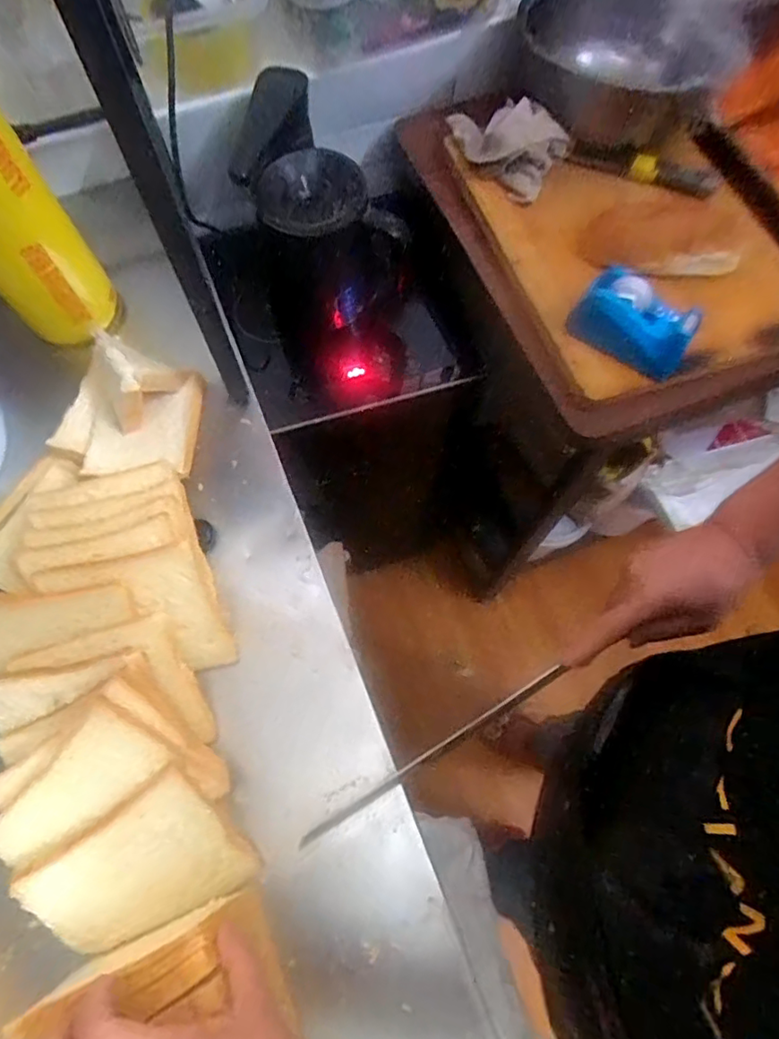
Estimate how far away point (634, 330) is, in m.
0.549
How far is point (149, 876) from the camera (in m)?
0.387
